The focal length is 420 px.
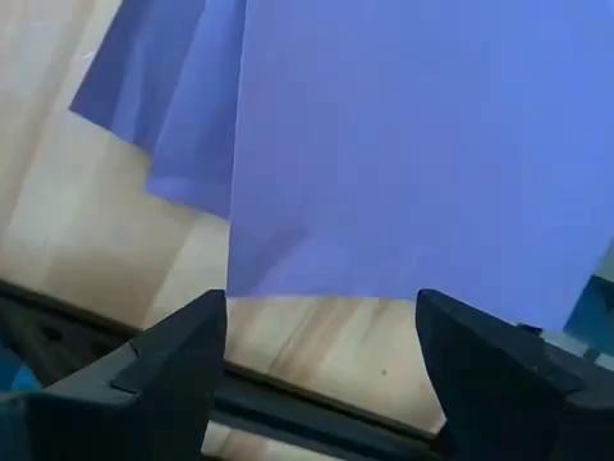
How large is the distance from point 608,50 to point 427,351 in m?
0.185

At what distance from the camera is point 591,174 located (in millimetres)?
218

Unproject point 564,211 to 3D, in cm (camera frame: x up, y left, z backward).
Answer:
(1.0, -13.3, -22.2)

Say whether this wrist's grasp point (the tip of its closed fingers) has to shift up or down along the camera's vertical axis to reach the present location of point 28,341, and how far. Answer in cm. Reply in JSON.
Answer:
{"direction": "down", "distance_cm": 2.1}

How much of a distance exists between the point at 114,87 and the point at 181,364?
117mm

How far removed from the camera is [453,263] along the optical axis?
8.47 inches

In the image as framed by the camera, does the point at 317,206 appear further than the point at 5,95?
Yes

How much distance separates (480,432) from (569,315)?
207 millimetres

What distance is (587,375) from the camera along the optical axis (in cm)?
6.5

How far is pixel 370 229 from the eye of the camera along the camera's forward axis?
195mm

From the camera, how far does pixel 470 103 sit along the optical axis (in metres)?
0.188

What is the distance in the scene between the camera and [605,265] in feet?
0.794

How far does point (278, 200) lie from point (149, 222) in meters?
0.055

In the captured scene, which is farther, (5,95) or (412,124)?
(412,124)

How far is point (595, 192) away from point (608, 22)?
8.0cm

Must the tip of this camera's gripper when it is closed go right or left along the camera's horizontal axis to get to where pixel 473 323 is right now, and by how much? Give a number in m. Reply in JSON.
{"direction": "right", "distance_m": 0.030}

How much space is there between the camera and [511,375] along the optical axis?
0.228 feet

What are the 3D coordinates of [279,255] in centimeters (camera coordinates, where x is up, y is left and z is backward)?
(-1.1, 1.3, -18.7)

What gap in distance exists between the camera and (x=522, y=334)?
0.080 m

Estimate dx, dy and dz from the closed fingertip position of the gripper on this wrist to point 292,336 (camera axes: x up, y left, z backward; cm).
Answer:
(-3.2, 1.0, -9.6)

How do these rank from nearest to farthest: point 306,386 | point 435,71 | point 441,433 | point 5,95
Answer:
point 5,95
point 435,71
point 306,386
point 441,433

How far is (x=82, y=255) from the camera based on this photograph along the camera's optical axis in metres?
0.163

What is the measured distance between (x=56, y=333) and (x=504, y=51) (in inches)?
8.64

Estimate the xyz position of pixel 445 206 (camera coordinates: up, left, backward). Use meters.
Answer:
(0.011, -0.066, -0.203)

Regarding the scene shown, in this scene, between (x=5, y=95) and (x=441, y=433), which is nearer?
(x=5, y=95)

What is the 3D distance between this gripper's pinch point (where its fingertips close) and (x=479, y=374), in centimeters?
4.3

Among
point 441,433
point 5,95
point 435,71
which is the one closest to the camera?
point 5,95
